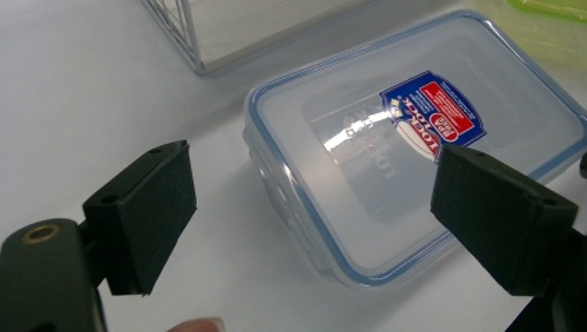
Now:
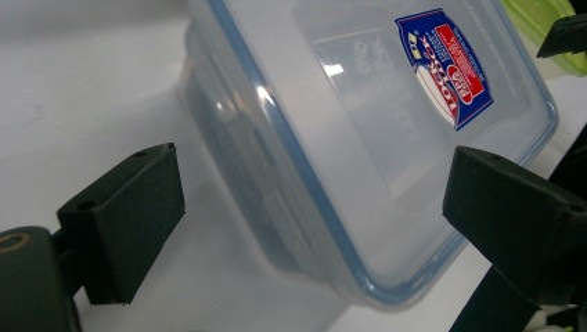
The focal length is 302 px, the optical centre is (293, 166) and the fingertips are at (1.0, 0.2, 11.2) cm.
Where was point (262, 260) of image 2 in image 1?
[313, 270]
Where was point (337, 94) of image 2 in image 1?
[329, 154]
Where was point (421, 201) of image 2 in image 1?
[398, 217]
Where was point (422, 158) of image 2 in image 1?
[400, 188]
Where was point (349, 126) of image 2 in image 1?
[340, 174]
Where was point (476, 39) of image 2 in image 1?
[471, 83]
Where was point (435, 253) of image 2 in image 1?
[415, 254]
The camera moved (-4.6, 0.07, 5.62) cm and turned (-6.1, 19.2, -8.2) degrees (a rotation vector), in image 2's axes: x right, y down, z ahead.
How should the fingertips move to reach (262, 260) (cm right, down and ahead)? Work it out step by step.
Match in image 1: (313, 270)
Lens distortion: small
Without the rotation = (313, 270) rotated by (6.1, -19.2, 8.2) degrees = (198, 233)
Parallax in x = 198 - 262 = -64 px
Pixels from centre = 198 - 293 = -95 px
Depth = (focal length × move right - pixels from centre × move ahead) / parallax = (302 × (-4.6) - (-95) × 5.62) / (-64) = (-1389.2 - (-533.9)) / (-64) = -855.3 / (-64) = 13.4 cm
Right of the camera = (x - centre x) × depth / focal length = (262 - 293) × 13.4 / 302 = -1.4 cm
Down from the camera = (y - centre y) × depth / focal length = (260 - 166) × 13.4 / 302 = 4.2 cm
Offset = (right, down, depth) - fingertips = (-1.4, 4.2, 13.4) - (1.0, 0.2, 11.2) = (-2.4, 4.0, 2.2) cm
If I closed now, would that point be between the fingertips? no
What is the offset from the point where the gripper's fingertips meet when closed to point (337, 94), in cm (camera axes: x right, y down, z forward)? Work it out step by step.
Match in image 1: (329, 154)
Lens distortion: small
Without the rotation = (329, 154) rotated by (6.1, -19.2, 8.2) degrees = (230, 119)
Parallax in x = 230 - 337 = -107 px
Pixels from centre = 230 - 293 = -63 px
Depth = (focal length × move right - pixels from centre × move ahead) / parallax = (302 × (-4.6) - (-63) × 5.62) / (-107) = (-1389.2 - (-354.06)) / (-107) = -1035.14 / (-107) = 9.7 cm
Right of the camera = (x - centre x) × depth / focal length = (337 - 293) × 9.7 / 302 = 1.4 cm
Down from the camera = (y - centre y) × depth / focal length = (94 - 166) × 9.7 / 302 = -2.3 cm
Offset = (right, down, depth) - fingertips = (1.4, -2.3, 9.7) - (1.0, 0.2, 11.2) = (0.4, -2.5, -1.5) cm
If I closed now, would that point be between the fingertips? no
